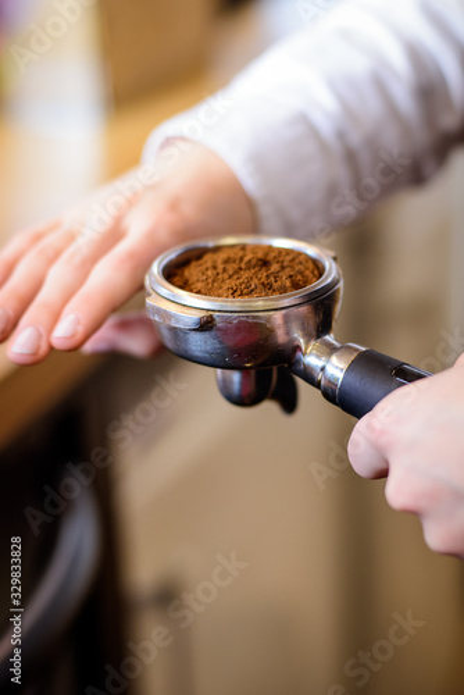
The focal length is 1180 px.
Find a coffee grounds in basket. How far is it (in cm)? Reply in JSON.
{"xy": [246, 271], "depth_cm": 45.3}
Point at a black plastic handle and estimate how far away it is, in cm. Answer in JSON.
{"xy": [373, 381], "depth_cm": 40.7}
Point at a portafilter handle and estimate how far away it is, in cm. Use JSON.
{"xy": [353, 374], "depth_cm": 41.3}
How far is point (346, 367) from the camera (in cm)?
41.7
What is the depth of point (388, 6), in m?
0.625
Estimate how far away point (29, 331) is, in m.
0.495
